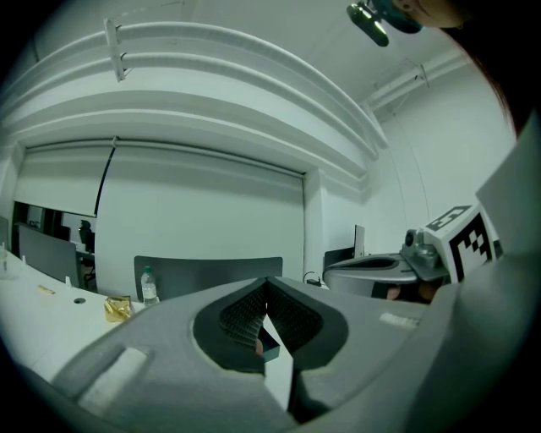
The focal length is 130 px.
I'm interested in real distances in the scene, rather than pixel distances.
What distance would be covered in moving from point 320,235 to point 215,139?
1.172m

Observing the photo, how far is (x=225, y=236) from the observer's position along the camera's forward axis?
0.903 m

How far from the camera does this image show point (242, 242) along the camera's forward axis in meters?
0.954

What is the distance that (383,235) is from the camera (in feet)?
4.466

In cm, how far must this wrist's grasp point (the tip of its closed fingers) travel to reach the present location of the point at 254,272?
65.3

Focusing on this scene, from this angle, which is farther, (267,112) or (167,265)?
(267,112)

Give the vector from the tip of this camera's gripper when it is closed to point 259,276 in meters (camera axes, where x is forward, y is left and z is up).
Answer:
(0.592, 0.064, -0.306)

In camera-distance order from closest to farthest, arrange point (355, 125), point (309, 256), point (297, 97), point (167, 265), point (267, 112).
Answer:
point (167, 265)
point (297, 97)
point (267, 112)
point (309, 256)
point (355, 125)

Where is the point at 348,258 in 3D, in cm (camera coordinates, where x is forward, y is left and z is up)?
(114.3, -81.9, -44.7)

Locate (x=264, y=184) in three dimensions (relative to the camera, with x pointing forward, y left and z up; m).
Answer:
(1.117, 0.041, 0.268)

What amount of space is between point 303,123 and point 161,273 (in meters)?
1.545

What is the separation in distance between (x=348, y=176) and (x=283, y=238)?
4.169ft

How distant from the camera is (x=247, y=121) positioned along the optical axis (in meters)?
0.901

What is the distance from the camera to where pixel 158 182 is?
28.79 inches

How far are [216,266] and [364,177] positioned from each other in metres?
2.196

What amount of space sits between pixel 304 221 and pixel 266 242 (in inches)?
18.36

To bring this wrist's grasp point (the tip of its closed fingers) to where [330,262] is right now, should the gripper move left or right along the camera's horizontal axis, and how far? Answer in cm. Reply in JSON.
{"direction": "right", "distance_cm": 53.0}

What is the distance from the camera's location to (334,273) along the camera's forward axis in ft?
0.440

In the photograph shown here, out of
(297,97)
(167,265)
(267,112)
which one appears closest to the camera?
(167,265)

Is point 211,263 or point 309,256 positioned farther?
point 309,256

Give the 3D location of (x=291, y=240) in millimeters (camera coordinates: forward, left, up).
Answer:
(1160, -209, -241)

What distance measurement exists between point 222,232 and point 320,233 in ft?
2.715

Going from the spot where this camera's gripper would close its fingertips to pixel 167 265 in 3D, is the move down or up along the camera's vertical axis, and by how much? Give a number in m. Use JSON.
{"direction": "down", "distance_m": 0.193}

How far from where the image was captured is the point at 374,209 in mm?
1508

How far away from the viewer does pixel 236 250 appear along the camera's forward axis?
0.924m

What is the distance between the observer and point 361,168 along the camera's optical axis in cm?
151.6
